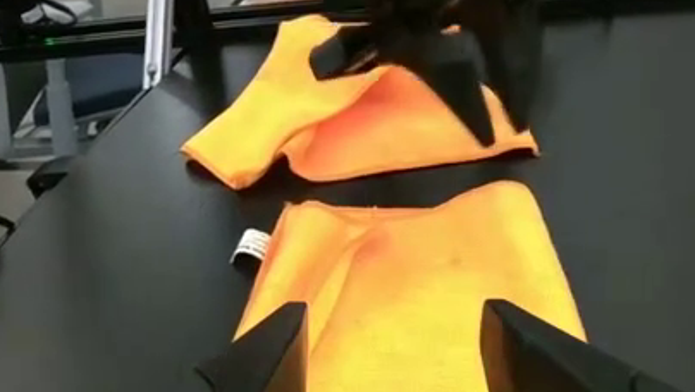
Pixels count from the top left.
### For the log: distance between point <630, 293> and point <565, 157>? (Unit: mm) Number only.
125

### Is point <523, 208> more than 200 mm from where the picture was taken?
Yes

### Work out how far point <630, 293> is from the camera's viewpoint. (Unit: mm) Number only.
271

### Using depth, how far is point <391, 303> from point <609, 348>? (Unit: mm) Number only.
102

